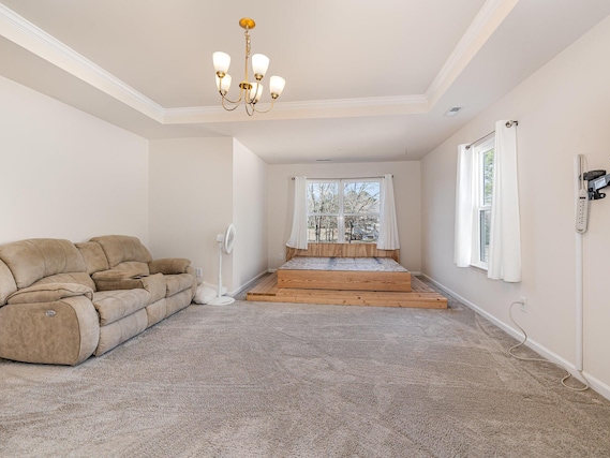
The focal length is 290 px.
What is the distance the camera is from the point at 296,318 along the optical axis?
3429mm

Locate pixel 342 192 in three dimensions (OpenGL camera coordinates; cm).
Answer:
(83, 79, -631)

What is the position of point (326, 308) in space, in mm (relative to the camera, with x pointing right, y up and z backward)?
(287, -1043, -3796)

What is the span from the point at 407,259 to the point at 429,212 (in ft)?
3.79

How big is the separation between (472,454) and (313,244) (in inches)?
194

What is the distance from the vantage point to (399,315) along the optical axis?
137 inches

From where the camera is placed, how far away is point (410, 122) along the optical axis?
146 inches

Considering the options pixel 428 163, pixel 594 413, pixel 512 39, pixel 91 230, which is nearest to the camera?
pixel 594 413

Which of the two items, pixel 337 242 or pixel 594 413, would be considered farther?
pixel 337 242

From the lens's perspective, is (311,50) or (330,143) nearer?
(311,50)

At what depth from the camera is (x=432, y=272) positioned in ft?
17.4

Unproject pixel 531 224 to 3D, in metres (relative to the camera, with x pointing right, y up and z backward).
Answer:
(2.01, 0.04, -2.55)

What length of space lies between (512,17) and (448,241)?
3.22 metres

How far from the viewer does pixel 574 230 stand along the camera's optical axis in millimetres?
2087

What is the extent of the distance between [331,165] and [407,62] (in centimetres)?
361

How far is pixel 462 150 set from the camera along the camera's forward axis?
11.9 ft

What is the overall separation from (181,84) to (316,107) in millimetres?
1514

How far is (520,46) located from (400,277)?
2967 mm

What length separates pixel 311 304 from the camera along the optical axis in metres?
4.01

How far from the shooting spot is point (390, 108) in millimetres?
3431

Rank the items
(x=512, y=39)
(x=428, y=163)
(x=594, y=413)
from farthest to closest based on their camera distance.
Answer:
(x=428, y=163)
(x=512, y=39)
(x=594, y=413)

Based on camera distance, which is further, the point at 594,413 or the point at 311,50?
the point at 311,50

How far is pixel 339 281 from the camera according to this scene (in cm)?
440
